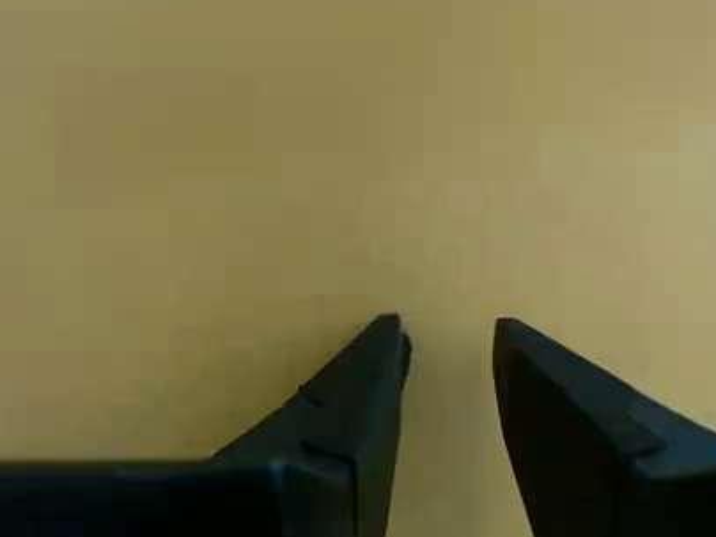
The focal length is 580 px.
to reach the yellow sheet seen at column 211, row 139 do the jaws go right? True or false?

false

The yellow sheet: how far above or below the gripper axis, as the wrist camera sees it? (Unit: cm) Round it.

4 up

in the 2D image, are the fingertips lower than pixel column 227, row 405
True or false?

false

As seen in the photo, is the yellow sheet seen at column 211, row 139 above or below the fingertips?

above

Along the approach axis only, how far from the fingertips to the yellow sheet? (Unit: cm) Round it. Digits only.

1

